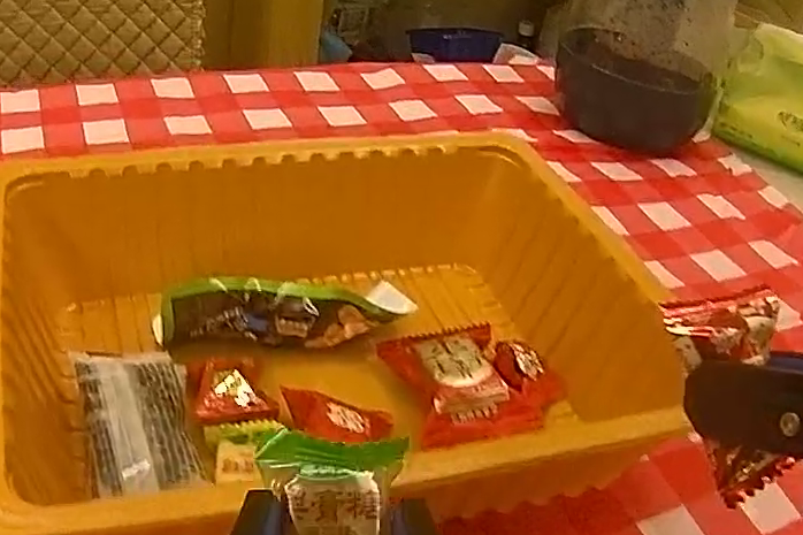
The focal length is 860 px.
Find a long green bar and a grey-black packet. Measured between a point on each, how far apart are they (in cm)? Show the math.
Long green bar: pixel (267, 314), depth ~ 37.8 cm
Grey-black packet: pixel (137, 423), depth ~ 31.7 cm
Gap across the image ~ 6.0 cm
Depth gap = 37.8 - 31.7 = 6.1 cm
Distance = sqrt(gap across the image**2 + depth gap**2) = sqrt(6.0**2 + 6.1**2) = 8.6 cm
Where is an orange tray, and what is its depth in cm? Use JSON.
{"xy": [43, 222], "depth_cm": 38.5}
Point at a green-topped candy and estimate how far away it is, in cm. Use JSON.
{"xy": [333, 516], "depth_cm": 15.1}
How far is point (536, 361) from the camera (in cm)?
38.0
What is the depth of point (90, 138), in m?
0.542
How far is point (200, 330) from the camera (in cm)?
37.7
